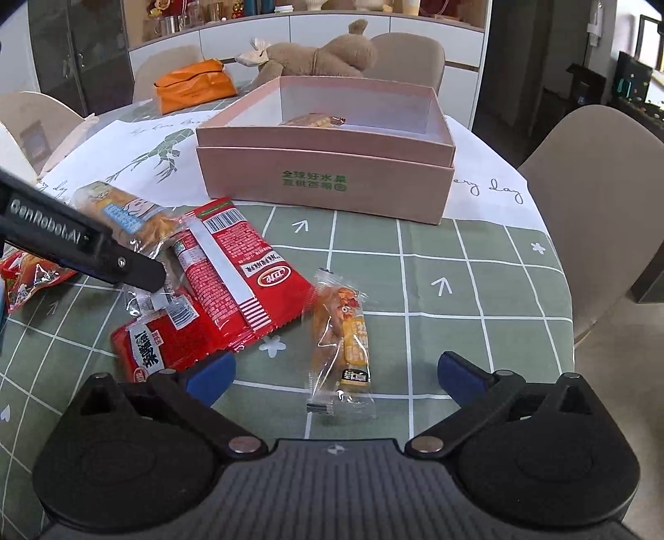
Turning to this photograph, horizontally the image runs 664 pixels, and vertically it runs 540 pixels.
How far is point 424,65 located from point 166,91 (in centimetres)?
66.8

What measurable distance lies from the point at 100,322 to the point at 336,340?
0.160 m

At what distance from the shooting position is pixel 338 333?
14.9 centimetres

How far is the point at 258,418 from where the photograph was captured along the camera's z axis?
13.3cm

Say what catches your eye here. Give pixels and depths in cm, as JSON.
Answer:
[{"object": "orange snack packet", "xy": [341, 341], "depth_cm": 14.6}]

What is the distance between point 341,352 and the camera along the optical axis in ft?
0.475

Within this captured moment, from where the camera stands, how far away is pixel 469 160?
31.5 cm

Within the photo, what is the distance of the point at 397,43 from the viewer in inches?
29.78

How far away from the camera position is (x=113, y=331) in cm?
15.6

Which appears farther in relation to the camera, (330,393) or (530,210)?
(530,210)

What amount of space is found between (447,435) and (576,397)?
0.045 metres

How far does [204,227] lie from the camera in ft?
0.690

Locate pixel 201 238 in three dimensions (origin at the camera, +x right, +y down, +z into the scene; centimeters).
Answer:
(-9.3, -2.9, 20.0)

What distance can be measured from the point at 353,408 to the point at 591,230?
2.006 feet

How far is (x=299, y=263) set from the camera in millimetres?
200

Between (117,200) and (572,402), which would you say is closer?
(572,402)

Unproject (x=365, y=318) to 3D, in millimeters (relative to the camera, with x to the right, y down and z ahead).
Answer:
(17, 22, 172)

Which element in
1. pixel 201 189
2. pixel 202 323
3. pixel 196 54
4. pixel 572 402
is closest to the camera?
pixel 572 402
